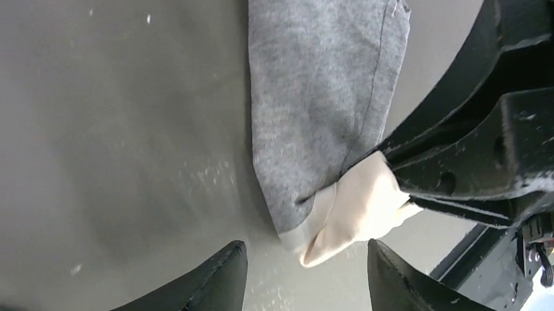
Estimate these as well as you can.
What's the sideways correction so the jaws line up with the grey cloth at (329,35) (cm)? Tell me briefly. Answer: Roughly 1.0 centimetres right.
Quick one: depth of the grey cloth at (329,35) (cm)? Tell me briefly. Answer: Roughly 16.4 centimetres from the viewpoint.
